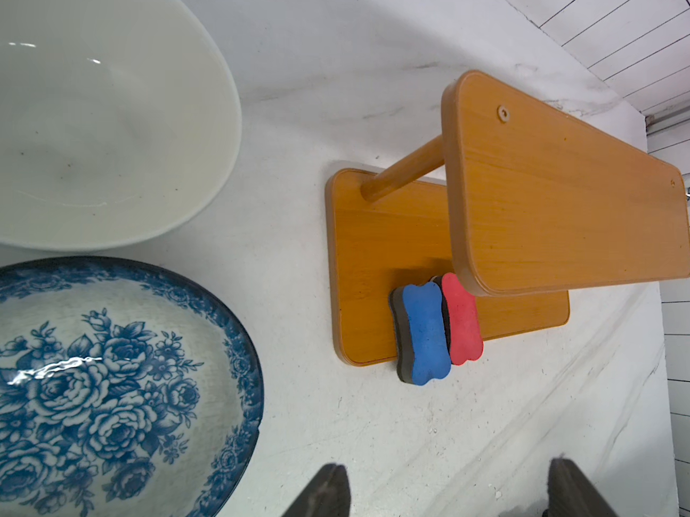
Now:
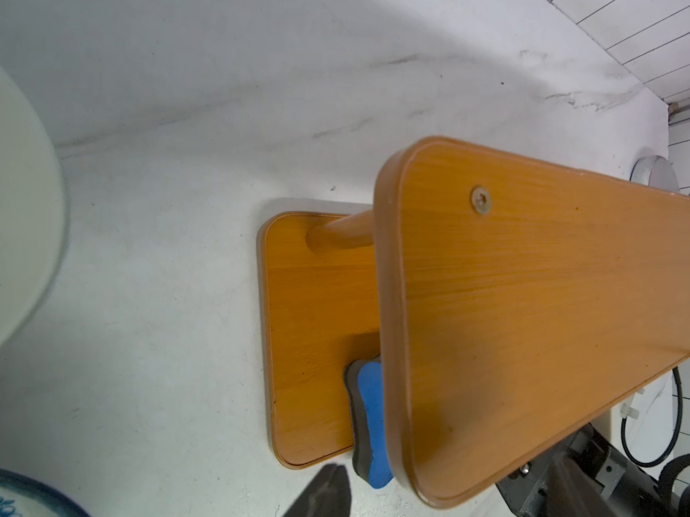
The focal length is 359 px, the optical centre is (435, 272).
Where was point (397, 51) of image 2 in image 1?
[421, 59]
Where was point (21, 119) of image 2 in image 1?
[220, 70]
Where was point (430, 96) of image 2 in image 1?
hidden
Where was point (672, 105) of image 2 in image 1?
[649, 117]
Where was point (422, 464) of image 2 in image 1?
[475, 260]
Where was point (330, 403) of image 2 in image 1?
[379, 320]
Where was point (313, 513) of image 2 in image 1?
on the gripper
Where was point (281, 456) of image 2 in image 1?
[344, 354]
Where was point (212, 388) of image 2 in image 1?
[295, 295]
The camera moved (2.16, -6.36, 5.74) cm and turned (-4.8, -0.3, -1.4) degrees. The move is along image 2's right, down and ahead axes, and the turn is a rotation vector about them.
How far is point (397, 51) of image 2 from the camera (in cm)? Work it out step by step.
In image 1: (421, 59)
Lens distortion: small, but non-square pixels can throw off triangulation
Depth ≈ 26.2 cm
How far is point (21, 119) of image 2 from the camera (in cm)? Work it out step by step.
In image 1: (220, 70)
Lens distortion: small, but non-square pixels can throw off triangulation
Depth ≈ 10.3 cm
